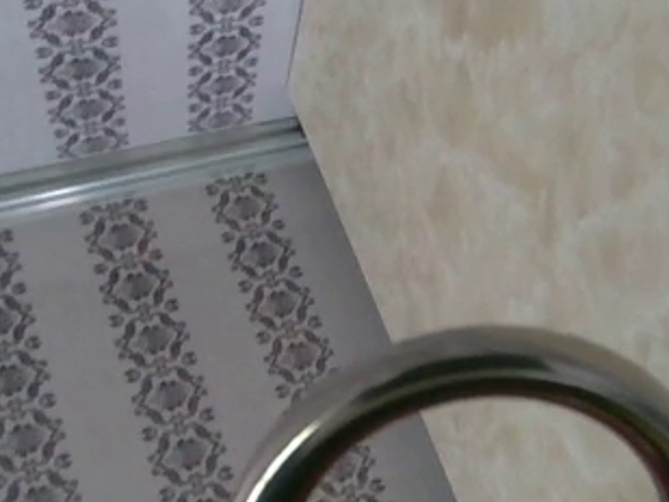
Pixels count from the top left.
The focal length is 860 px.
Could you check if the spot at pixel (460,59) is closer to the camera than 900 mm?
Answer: yes
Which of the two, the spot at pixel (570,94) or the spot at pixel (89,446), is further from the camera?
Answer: the spot at pixel (89,446)
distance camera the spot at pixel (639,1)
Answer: 370 mm
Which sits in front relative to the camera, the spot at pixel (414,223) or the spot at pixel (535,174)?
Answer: the spot at pixel (535,174)
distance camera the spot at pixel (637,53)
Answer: 380 mm
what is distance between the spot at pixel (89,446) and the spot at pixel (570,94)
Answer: 573 mm
